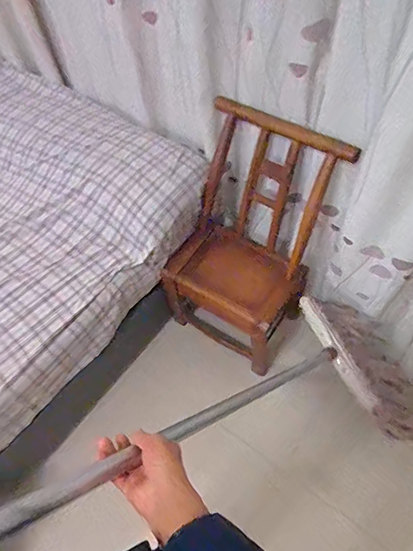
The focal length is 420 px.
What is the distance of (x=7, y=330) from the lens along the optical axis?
1.167m

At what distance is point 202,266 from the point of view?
146.9cm

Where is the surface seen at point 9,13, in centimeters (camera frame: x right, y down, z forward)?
(-92.2, -122.4, 195.1)

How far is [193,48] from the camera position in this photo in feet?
3.978

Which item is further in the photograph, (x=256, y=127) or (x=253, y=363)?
(x=253, y=363)

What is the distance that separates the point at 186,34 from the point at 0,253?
875 mm

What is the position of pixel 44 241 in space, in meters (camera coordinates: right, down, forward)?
(-0.522, -0.111, 1.346)

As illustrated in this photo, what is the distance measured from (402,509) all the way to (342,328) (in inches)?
25.25

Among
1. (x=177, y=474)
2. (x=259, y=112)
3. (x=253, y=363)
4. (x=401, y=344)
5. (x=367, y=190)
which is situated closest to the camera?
(x=177, y=474)

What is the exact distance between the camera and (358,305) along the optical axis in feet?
4.477

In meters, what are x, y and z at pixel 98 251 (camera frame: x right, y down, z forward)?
(-0.338, -0.075, 1.306)

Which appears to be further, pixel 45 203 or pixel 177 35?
pixel 45 203

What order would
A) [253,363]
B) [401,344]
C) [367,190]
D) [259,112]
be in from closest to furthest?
[367,190] < [259,112] < [401,344] < [253,363]

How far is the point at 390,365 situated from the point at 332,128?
0.751 metres

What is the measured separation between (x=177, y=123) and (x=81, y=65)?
1.586ft

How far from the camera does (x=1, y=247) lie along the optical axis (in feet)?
4.429

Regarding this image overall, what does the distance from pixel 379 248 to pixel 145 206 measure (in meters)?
0.695

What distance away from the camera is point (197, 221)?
4.587 feet

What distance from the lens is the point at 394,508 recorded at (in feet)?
4.477

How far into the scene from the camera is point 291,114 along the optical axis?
1.112 metres

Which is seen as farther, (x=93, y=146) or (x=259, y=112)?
(x=93, y=146)

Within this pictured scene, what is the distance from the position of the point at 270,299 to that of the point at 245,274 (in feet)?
0.408

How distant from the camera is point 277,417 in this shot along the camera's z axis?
4.243 ft
